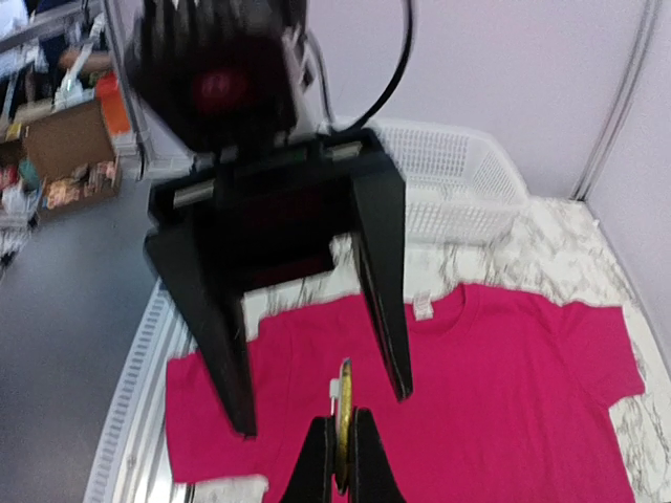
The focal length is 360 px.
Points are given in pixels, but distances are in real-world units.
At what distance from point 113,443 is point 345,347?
0.317 metres

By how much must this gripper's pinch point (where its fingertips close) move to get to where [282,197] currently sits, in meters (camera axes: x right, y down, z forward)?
(-0.017, -0.071, 0.037)

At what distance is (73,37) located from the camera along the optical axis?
0.628m

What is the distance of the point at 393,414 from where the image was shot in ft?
1.254

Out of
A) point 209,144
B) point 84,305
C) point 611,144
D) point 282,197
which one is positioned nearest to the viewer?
point 209,144

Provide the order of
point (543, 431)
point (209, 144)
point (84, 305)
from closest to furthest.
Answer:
point (209, 144) < point (543, 431) < point (84, 305)

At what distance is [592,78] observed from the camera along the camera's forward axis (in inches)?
21.41

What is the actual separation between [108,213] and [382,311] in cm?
68.3

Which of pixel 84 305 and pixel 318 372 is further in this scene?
pixel 84 305

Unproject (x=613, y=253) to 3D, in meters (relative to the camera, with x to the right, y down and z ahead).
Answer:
(0.591, 0.008, 0.582)

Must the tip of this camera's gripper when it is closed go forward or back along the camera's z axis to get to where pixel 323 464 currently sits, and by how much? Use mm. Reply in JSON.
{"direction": "back", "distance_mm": 26}

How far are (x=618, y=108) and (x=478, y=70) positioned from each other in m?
0.342

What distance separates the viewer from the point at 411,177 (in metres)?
0.724

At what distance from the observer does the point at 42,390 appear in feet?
1.212

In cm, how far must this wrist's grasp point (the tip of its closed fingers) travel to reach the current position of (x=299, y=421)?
31.4

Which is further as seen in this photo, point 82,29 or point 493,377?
point 82,29

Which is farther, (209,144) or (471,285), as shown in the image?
(471,285)

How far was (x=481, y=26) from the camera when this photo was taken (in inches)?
20.44

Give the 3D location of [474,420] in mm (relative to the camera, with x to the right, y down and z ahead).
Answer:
(175, 204, 373)

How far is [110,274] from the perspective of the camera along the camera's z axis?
0.520m

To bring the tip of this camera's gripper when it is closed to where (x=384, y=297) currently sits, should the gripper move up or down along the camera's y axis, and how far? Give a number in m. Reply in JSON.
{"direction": "up", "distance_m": 0.036}

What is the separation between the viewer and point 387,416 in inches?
14.97

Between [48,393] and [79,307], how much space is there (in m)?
0.149

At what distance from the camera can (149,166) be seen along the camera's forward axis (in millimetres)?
734

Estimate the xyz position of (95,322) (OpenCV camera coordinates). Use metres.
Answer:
(-0.344, 0.109, 0.456)

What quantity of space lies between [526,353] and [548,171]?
49.8 cm

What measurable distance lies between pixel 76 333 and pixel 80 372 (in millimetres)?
69
